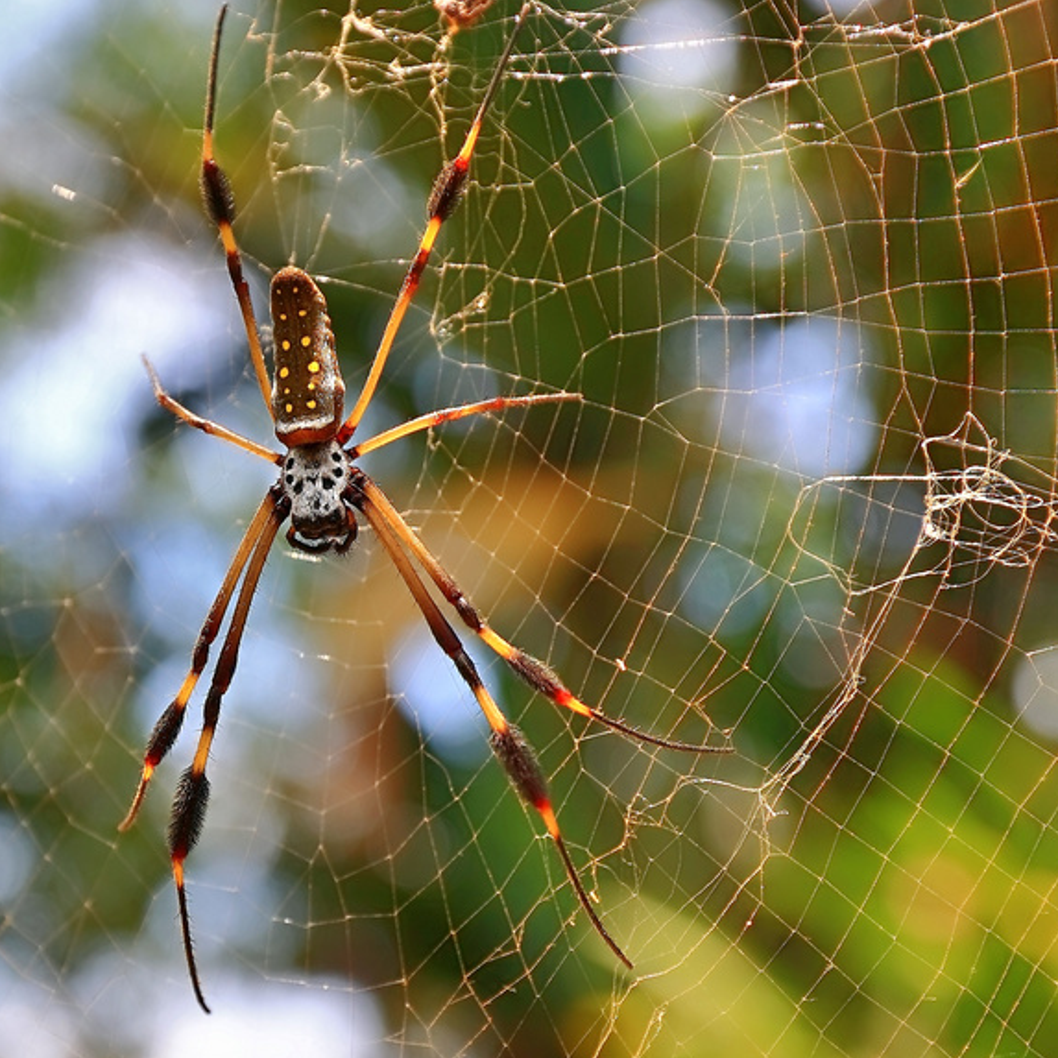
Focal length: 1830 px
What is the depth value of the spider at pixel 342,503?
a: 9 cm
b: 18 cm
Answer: b
